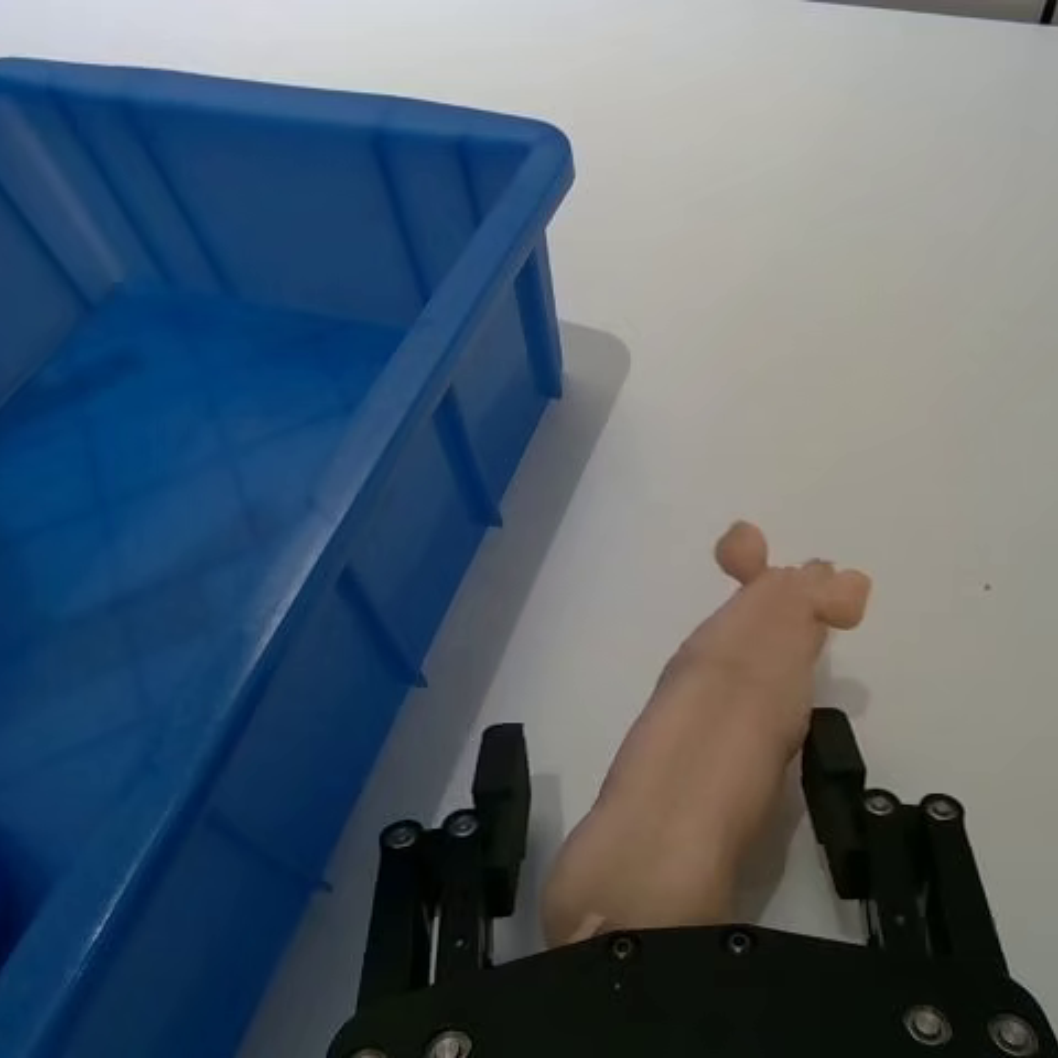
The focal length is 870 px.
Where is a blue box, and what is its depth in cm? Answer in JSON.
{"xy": [272, 104], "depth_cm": 22.3}
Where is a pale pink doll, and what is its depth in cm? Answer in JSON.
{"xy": [721, 715], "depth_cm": 15.1}
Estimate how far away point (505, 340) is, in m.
0.215
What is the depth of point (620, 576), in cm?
22.4
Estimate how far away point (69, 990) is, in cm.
10.8
